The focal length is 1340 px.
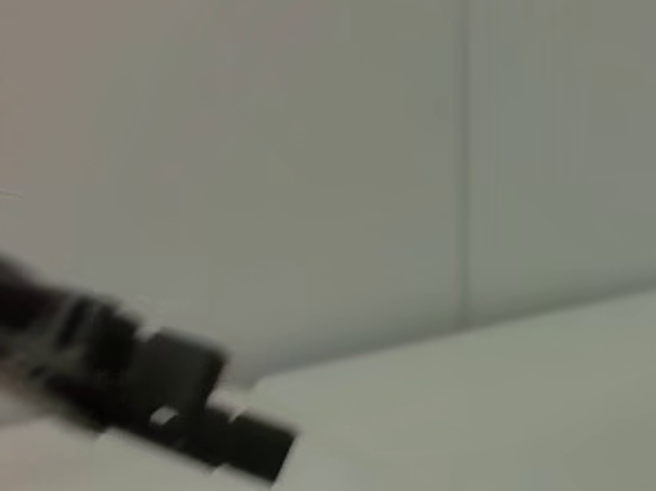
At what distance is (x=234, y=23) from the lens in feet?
3.109

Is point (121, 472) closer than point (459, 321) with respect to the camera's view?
Yes

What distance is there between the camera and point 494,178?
1078 millimetres

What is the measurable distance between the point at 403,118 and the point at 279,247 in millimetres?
137

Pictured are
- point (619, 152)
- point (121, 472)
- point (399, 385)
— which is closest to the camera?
point (121, 472)

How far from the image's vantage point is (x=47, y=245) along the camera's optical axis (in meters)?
0.924

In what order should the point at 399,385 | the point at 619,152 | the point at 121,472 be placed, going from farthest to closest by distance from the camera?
the point at 619,152, the point at 399,385, the point at 121,472

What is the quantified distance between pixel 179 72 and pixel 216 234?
4.69 inches

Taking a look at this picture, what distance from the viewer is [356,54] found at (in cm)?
99.7

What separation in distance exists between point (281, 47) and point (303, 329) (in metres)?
0.215

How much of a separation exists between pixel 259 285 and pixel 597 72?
1.096 ft

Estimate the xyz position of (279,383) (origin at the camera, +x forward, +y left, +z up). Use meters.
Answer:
(0.981, 0.035, -0.100)

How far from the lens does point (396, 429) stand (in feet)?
2.900

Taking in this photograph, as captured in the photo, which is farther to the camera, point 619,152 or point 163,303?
point 619,152

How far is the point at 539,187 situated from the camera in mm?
1100

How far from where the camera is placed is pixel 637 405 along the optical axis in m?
0.909

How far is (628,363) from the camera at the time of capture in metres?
0.992

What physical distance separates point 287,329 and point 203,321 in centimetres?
7.0

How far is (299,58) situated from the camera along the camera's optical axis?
976 mm

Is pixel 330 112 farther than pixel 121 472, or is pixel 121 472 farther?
pixel 330 112

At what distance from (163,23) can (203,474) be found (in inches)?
12.05

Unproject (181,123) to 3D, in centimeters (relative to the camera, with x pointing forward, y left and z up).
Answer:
(94.7, 10.0, 8.4)

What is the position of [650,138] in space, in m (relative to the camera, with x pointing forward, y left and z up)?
(1.138, -0.276, 0.092)
